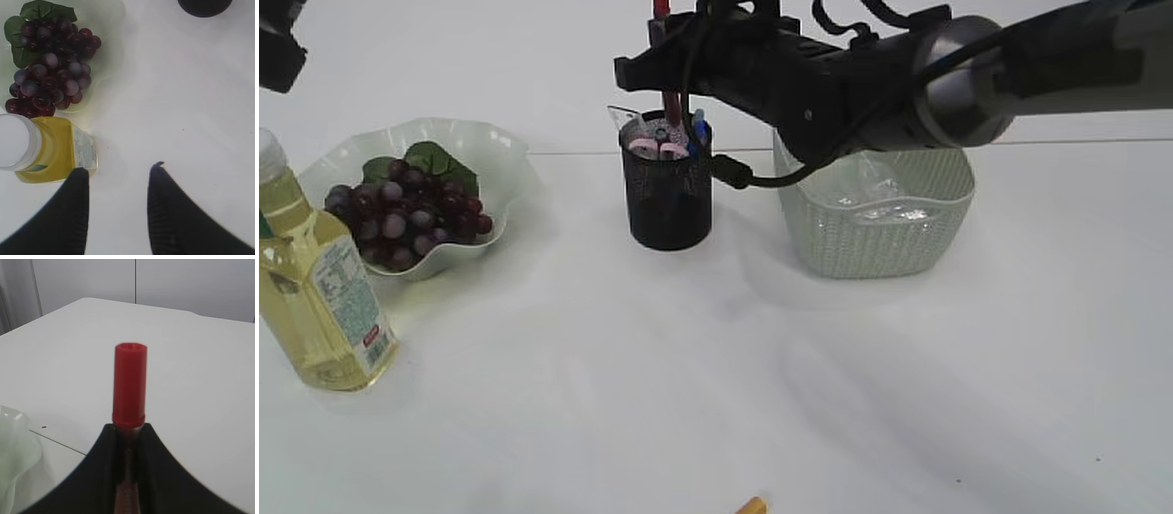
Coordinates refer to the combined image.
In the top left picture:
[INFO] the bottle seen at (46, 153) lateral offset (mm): left 55
